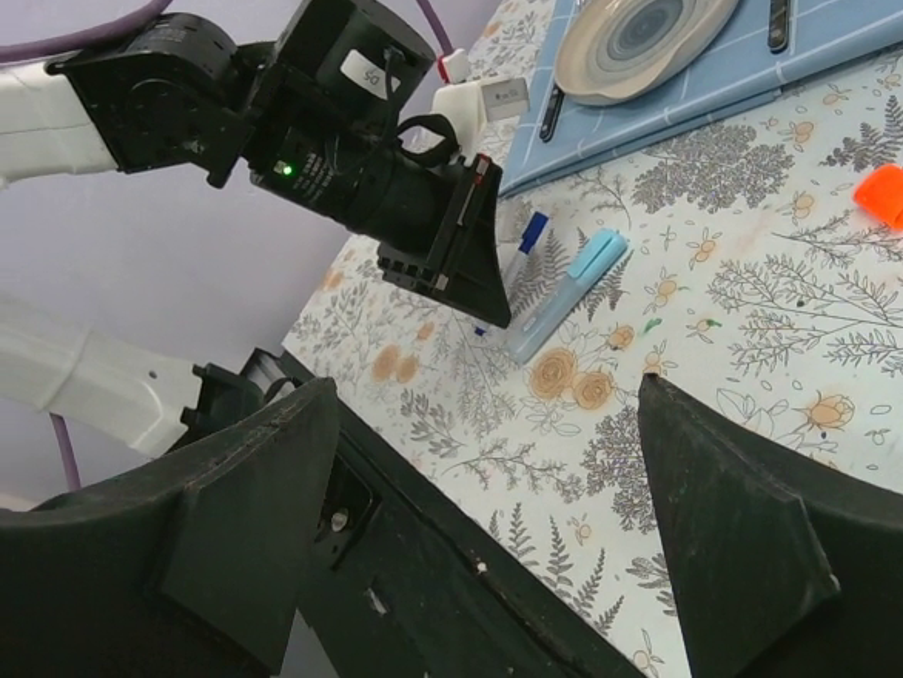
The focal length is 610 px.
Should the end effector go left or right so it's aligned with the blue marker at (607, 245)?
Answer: right
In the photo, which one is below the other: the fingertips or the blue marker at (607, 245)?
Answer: The fingertips
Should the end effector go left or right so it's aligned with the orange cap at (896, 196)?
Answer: right
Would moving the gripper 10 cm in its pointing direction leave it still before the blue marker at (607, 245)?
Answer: Yes
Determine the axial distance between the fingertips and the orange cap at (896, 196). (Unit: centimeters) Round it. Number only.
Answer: 16
